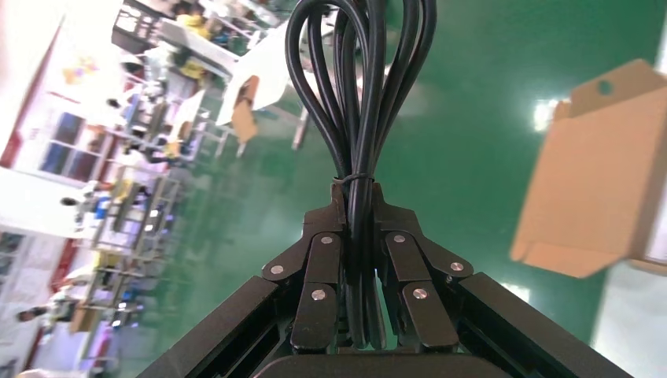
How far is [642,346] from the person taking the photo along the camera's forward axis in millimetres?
418

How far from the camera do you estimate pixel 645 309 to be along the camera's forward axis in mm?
425

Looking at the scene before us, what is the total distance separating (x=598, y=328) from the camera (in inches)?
17.90

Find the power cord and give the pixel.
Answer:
[358, 94]

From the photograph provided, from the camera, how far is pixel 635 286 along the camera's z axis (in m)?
0.438

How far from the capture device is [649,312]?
422 millimetres

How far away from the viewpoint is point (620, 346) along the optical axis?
1.414 feet

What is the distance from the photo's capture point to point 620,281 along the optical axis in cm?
45.2
